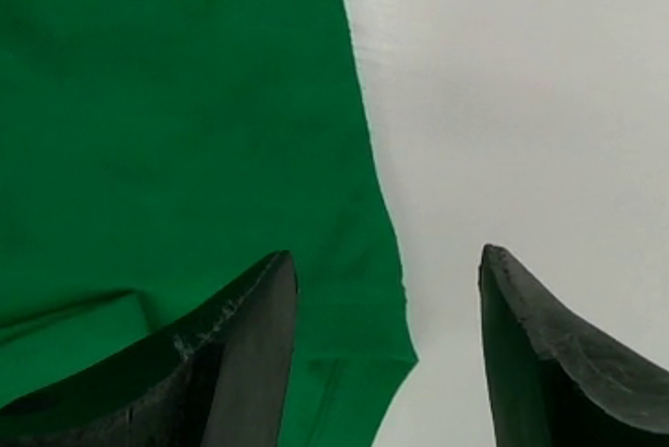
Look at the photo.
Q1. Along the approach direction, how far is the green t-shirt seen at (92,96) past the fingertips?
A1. 6.3 cm

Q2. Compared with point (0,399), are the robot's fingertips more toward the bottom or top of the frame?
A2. top

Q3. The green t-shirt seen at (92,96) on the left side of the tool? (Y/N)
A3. Y

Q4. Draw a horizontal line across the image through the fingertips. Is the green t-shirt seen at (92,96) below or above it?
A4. above

